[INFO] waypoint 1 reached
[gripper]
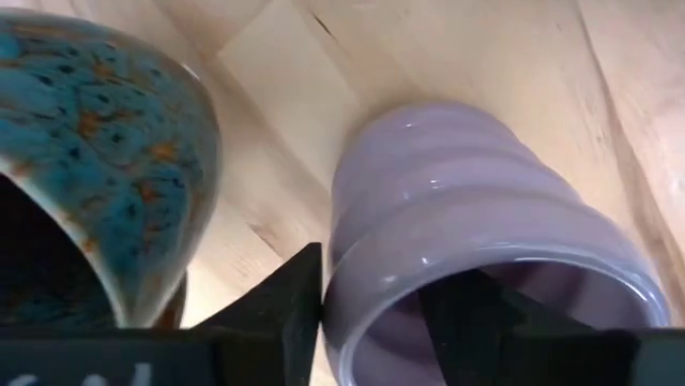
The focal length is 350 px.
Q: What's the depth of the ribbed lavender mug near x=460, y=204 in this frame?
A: About 84 mm
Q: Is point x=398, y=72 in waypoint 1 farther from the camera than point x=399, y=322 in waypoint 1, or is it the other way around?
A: Point x=398, y=72 in waypoint 1
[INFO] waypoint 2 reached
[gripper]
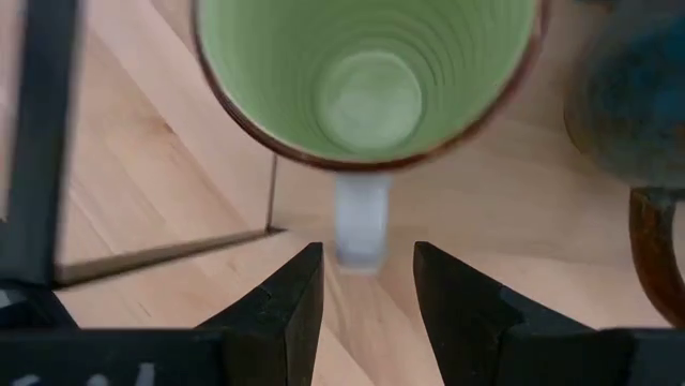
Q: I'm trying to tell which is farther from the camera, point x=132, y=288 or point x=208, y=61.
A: Point x=132, y=288
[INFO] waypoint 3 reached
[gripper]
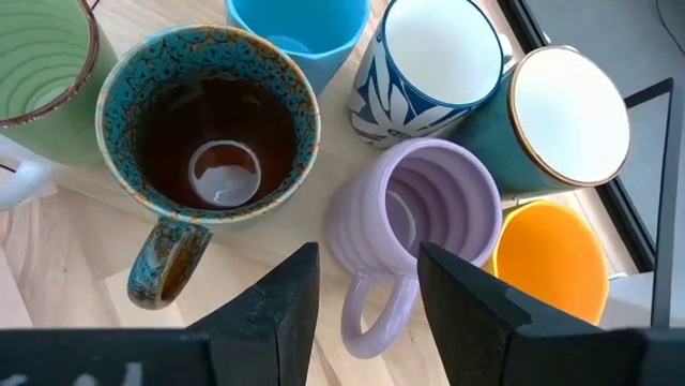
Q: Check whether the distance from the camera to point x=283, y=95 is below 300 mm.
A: Yes
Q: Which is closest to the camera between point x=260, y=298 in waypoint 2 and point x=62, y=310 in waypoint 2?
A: Point x=260, y=298 in waypoint 2
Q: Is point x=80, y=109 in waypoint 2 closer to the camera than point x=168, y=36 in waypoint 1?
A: No
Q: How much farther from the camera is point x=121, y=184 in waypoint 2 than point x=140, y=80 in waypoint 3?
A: 87 mm
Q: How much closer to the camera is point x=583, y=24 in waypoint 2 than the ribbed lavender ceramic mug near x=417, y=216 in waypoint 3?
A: 102 mm
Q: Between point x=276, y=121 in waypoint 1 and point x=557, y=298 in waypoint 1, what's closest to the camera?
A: Point x=557, y=298 in waypoint 1
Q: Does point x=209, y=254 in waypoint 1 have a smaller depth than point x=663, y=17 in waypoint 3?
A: Yes
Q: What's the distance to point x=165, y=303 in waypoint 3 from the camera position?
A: About 181 mm
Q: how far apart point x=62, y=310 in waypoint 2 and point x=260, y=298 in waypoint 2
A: About 278 mm
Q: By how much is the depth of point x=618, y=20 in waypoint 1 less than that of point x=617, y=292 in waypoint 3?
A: 171 mm
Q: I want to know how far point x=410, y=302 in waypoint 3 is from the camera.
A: About 194 mm
